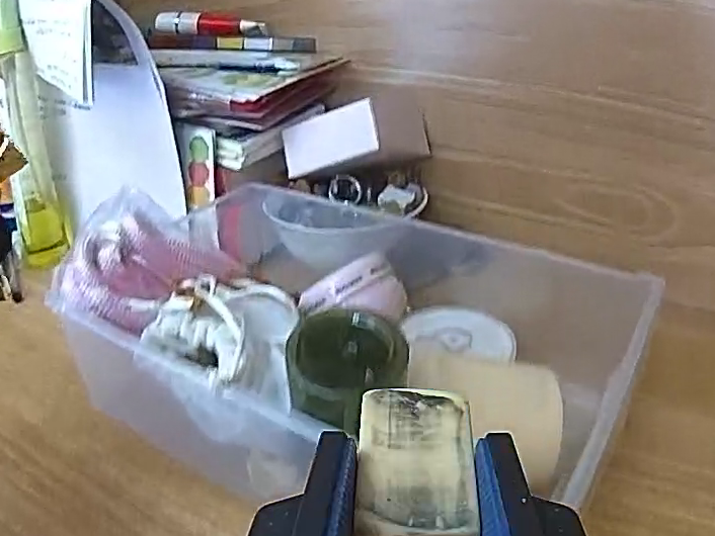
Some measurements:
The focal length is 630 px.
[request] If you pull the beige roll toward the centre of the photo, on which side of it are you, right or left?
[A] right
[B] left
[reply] B
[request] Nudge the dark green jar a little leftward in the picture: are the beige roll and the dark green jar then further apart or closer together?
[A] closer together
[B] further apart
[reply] B
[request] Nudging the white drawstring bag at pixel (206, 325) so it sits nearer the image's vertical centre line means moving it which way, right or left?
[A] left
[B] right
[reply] B
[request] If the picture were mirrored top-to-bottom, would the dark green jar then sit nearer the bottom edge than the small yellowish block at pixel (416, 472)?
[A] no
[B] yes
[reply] B
